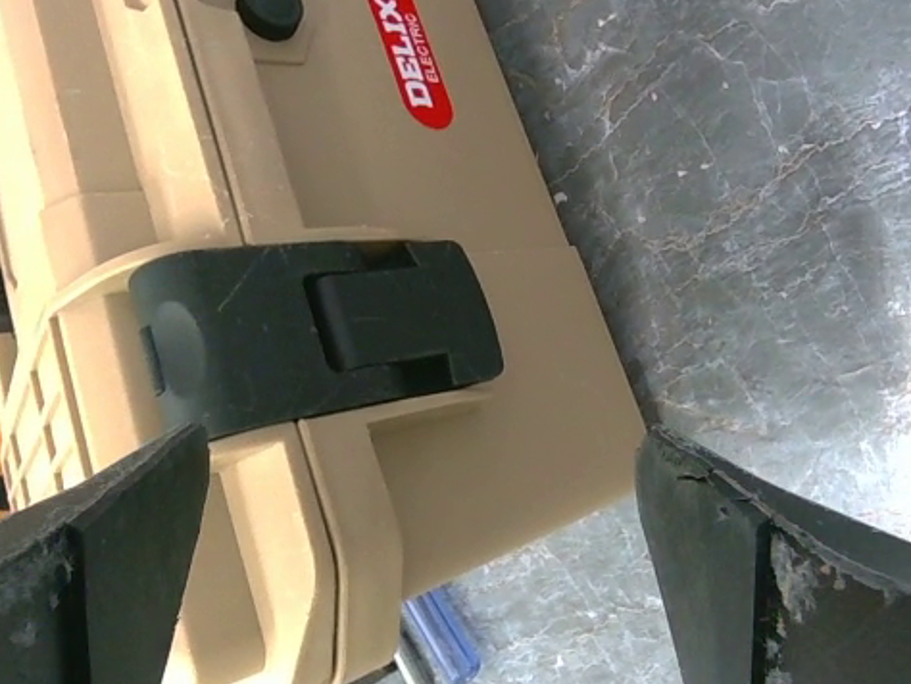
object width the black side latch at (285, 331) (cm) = 4.9
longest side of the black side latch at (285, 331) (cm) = 10.3
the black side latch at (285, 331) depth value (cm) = 20.1
